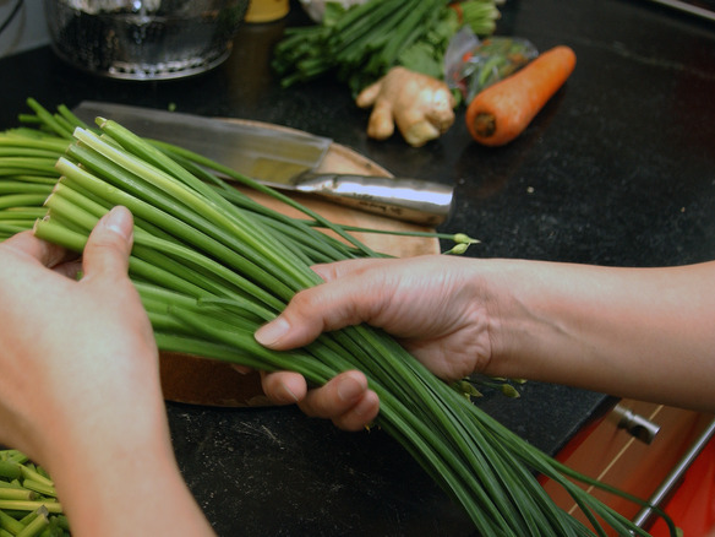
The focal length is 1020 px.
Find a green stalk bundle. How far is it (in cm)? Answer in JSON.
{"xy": [252, 280], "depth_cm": 58.2}
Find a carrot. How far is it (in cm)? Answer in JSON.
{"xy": [518, 97], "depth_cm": 87.7}
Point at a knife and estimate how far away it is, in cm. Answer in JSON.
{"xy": [282, 159], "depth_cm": 75.4}
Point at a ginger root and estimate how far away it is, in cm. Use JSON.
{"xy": [408, 107], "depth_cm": 85.6}
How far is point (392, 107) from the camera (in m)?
0.873
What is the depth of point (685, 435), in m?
0.805
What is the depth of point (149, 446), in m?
0.462
